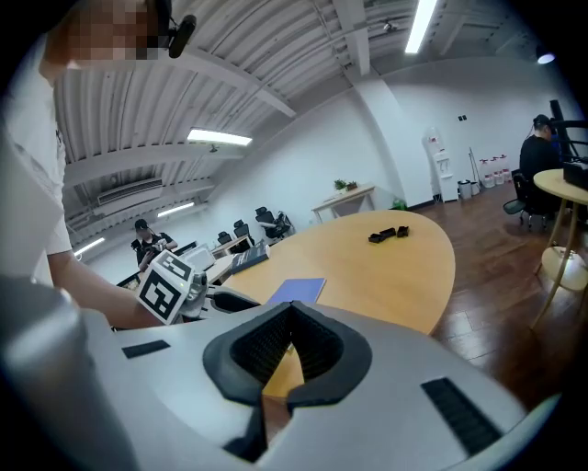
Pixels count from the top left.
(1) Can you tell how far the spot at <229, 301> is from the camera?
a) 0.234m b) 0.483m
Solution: a
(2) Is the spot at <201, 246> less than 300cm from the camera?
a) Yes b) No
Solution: a
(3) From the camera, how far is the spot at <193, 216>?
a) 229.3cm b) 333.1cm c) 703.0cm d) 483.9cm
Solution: d
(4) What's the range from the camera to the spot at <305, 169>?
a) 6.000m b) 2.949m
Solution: b
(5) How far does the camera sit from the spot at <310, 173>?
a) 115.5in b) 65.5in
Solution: a
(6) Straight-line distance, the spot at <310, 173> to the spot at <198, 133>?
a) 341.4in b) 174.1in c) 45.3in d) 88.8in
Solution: d
